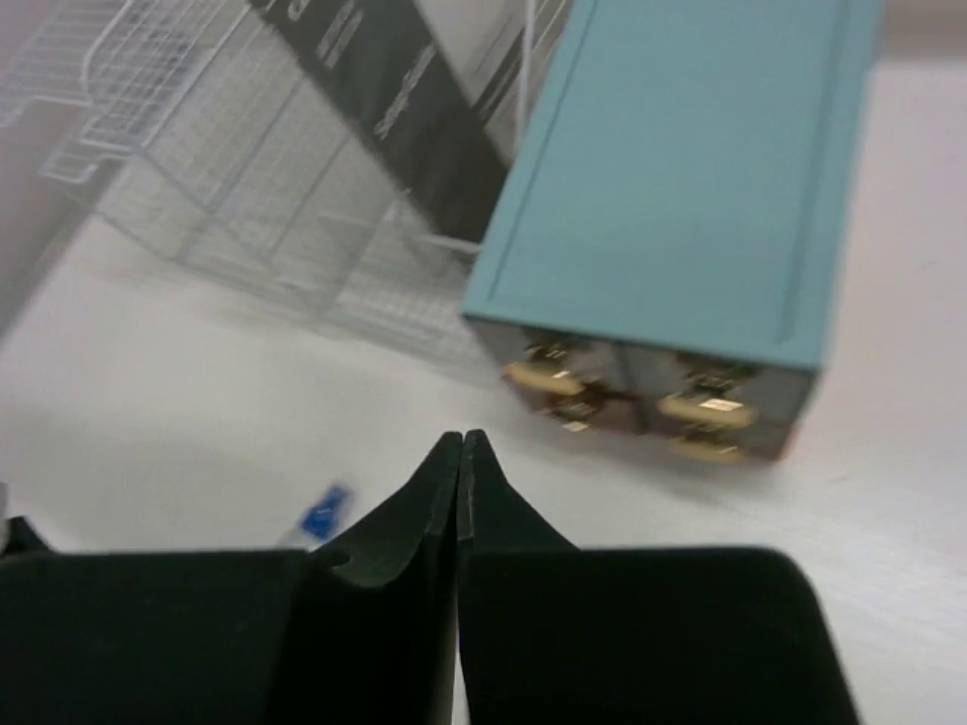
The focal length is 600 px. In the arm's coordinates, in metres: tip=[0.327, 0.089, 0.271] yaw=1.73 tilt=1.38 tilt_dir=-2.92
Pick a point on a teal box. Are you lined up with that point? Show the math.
Teal box: pixel (670, 219)
Going straight down, the gripper lands at: (610, 586)
Offset right in the picture ≈ 0.064 m
Offset up in the picture ≈ 0.139 m
Picture right, in the arm's axes = (cos(yaw), sin(yaw)) = (cos(1.73), sin(1.73)) = (-0.159, 0.987)
Picture up, in the arm's axes = (-sin(yaw), cos(yaw)) = (-0.987, -0.159)
Move = offset right × picture right + offset up × picture up = 0.064 × (-0.159, 0.987) + 0.139 × (-0.987, -0.159) = (-0.147, 0.041) m
Goal = tip + move = (0.327, 0.089) + (-0.147, 0.041) = (0.180, 0.130) m
Length of the move = √((-0.147)² + 0.041²) = 0.153 m
Lined up (within 0.02 m)? 0.153 ≥ 0.02, so no
